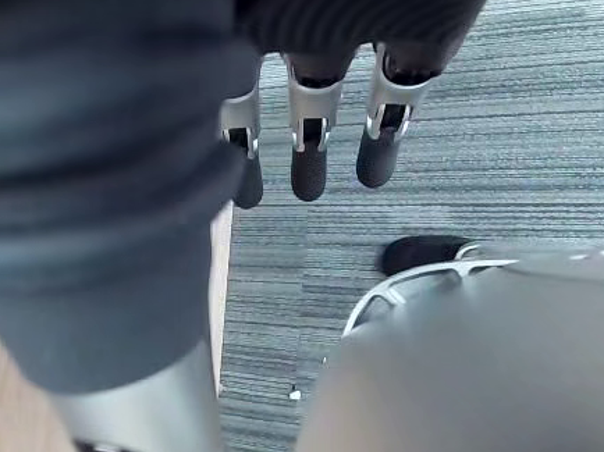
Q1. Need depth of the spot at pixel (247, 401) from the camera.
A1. 589 mm

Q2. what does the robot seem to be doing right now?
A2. it's not clear, the hand just seems to be held above the floor without gripping anything visible.

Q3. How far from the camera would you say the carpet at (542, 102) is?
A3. 600 mm

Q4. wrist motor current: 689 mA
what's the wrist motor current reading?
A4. the wrist motor current is 689 mA.

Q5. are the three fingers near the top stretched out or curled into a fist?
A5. stretched out

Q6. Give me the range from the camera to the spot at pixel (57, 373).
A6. 57 mm

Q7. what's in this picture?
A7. a close-up of dark and silver robot hand parts with three black-tipped fingers hanging over a striped grey carpet, with a blurry pale shape at the lower right and a light wood-coloured surface at the left.

